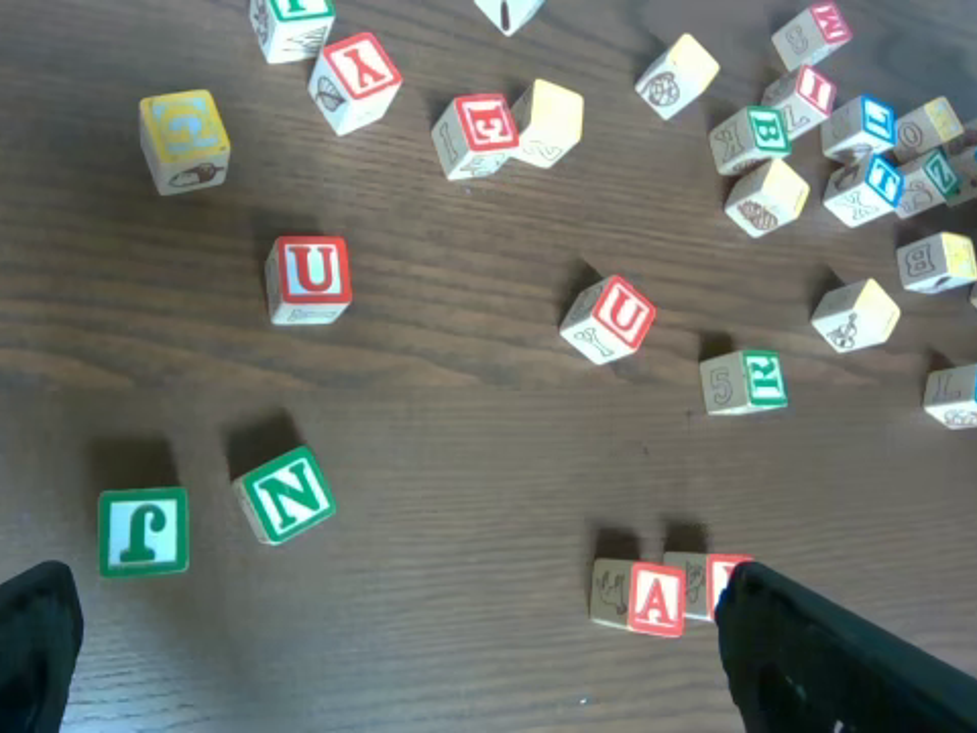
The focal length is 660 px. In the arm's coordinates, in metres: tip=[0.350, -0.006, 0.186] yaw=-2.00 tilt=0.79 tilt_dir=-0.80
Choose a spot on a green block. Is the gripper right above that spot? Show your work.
Green block: at (288, 497)
Spot straight below the gripper: (229, 567)
Gap right in the picture: about 0.017 m
Gap up in the picture: about 0.026 m
Picture right, in the arm's axes = (cos(yaw), sin(yaw)) = (cos(-2.00), sin(-2.00)) = (-0.416, -0.909)
Picture up, in the arm's axes = (-sin(yaw), cos(yaw)) = (0.909, -0.416)
Move = gap right * picture right + gap up * picture up = 0.017 * (-0.416, -0.909) + 0.026 * (0.909, -0.416) = (0.017, -0.026) m
New position = tip + move = (0.350, -0.006) + (0.017, -0.026) = (0.367, -0.032) m
Length of the move = sqrt(0.017^2 + (-0.026)^2) = 0.031 m
Lined up (within 0.02 m)? 0.031 >= 0.02, so no
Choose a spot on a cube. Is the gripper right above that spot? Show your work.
Cube: at (676, 80)
Spot straight below the gripper: (229, 567)
Gap right in the picture: about 0.235 m
Gap up in the picture: about 0.276 m
Picture right, in the arm's axes = (cos(yaw), sin(yaw)) = (cos(-2.00), sin(-2.00)) = (-0.416, -0.909)
Picture up, in the arm's axes = (-sin(yaw), cos(yaw)) = (0.909, -0.416)
Move = gap right * picture right + gap up * picture up = 0.235 * (-0.416, -0.909) + 0.276 * (0.909, -0.416) = (0.153, -0.328) m
New position = tip + move = (0.350, -0.006) + (0.153, -0.328) = (0.503, -0.334) m
Length of the move = sqrt(0.153^2 + (-0.328)^2) = 0.362 m
Lined up (within 0.02 m)? 0.362 >= 0.02, so no
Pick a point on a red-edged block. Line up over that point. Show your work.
Red-edged block: at (658, 587)
Spot straight below the gripper: (229, 567)
Gap right in the picture: about 0.189 m
Gap up in the picture: about -0.009 m
Picture right, in the arm's axes = (cos(yaw), sin(yaw)) = (cos(-2.00), sin(-2.00)) = (-0.416, -0.909)
Picture up, in the arm's axes = (-sin(yaw), cos(yaw)) = (0.909, -0.416)
Move = gap right * picture right + gap up * picture up = 0.189 * (-0.416, -0.909) + (-0.009) * (0.909, -0.416) = (-0.087, -0.168) m
New position = tip + move = (0.350, -0.006) + (-0.087, -0.168) = (0.263, -0.174) m
Length of the move = sqrt((-0.087)^2 + (-0.168)^2) = 0.189 m
Lined up to begin with (within 0.02 m)? 0.189 >= 0.02, so no
